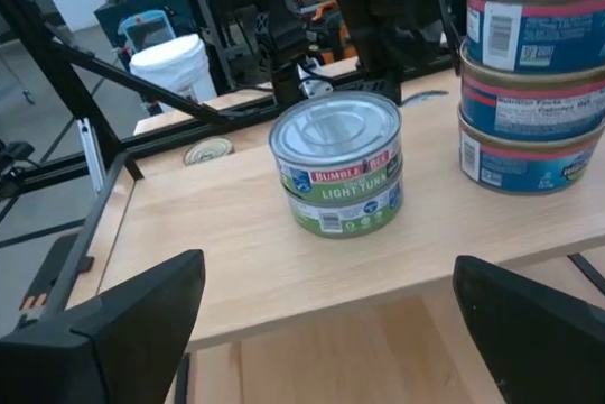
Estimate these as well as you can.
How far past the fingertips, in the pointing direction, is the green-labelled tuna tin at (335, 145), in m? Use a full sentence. Projected onto the approach axis, the distance from the fingertips to the green-labelled tuna tin at (335, 145) comes to 0.12 m.
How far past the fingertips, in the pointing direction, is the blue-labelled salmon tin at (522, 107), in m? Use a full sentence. Projected onto the approach axis, the distance from the fingertips to the blue-labelled salmon tin at (522, 107) comes to 0.11 m.
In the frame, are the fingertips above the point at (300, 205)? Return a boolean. False.
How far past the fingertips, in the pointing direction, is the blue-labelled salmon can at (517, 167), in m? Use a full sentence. Projected onto the approach axis, the distance from the fingertips to the blue-labelled salmon can at (517, 167) comes to 0.12 m.
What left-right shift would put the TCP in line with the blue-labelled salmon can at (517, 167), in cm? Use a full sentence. Centering the tool tip on the blue-labelled salmon can at (517, 167) calls for a sideways translation of 12 cm to the right.
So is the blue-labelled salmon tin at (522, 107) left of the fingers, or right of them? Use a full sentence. The side of the gripper that the blue-labelled salmon tin at (522, 107) is on is the right.
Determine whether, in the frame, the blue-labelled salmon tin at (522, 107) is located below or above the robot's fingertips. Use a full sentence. The blue-labelled salmon tin at (522, 107) appears above the robot's fingertips in the frame.
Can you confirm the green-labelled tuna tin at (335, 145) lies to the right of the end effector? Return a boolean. True
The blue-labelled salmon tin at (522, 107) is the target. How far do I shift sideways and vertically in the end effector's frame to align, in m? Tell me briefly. It's 0.11 m to the right and 0.04 m up.
